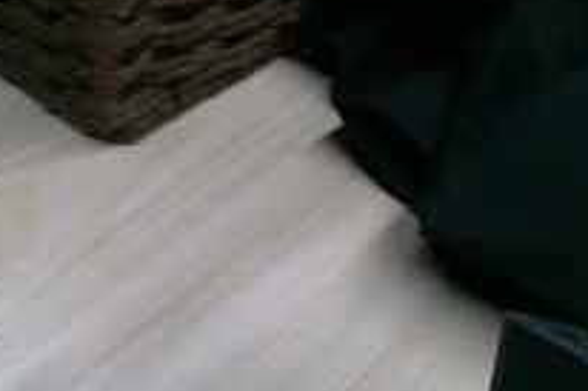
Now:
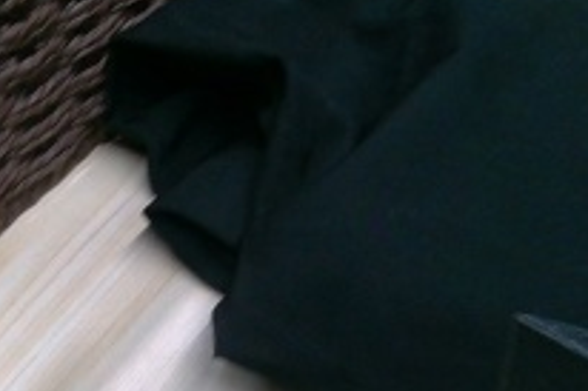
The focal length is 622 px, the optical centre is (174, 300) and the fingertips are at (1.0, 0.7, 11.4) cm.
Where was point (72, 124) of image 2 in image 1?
[269, 23]
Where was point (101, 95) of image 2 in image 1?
[301, 2]
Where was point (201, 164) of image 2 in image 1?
[399, 76]
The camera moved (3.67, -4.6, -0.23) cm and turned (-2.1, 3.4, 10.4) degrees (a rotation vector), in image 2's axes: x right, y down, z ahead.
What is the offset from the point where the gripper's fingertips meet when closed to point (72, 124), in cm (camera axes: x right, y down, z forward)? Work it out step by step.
Same point in image 1: (269, 23)
Lens distortion: small
Without the rotation = (269, 23) rotated by (2.1, -3.4, -10.4) degrees = (179, -13)
Shift in y = -13 - 124 = -137 px
Pixels from centre = -13 - 300 = -313 px
Depth = (focal length · move down - pixels from centre · move ahead) / shift = (622 · (-4.6) - (-313) · (-0.23)) / (-137) = (-2861.2 - 71.99) / (-137) = -2933.19 / (-137) = 21.4 cm
Right of the camera = (x - centre x) · depth / focal length = (72 - 174) · 21.4 / 622 = -3.5 cm
Down from the camera = (y - centre y) · depth / focal length = (124 - 300) · 21.4 / 622 = -6.1 cm
From the fingertips = (right, down, depth) - fingertips = (-3.5, -6.1, 21.4) - (1.0, 0.7, 11.4) = (-4.5, -6.8, 10.0) cm
Between the fingers? no
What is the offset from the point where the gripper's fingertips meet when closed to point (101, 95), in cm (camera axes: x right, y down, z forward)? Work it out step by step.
Same point in image 1: (301, 2)
Lens distortion: small
Without the rotation = (301, 2) rotated by (2.1, -3.4, -10.4) degrees = (207, -39)
Shift in y = -39 - 95 = -134 px
Pixels from centre = -39 - 300 = -339 px
Depth = (focal length · move down - pixels from centre · move ahead) / shift = (622 · (-4.6) - (-339) · (-0.23)) / (-134) = (-2861.2 - 77.97) / (-134) = -2939.17 / (-134) = 21.9 cm
Right of the camera = (x - centre x) · depth / focal length = (101 - 174) · 21.9 / 622 = -2.6 cm
Down from the camera = (y - centre y) · depth / focal length = (95 - 300) · 21.9 / 622 = -7.2 cm
From the fingertips = (right, down, depth) - fingertips = (-2.6, -7.2, 21.9) - (1.0, 0.7, 11.4) = (-3.6, -7.9, 10.5) cm
Between the fingers? no
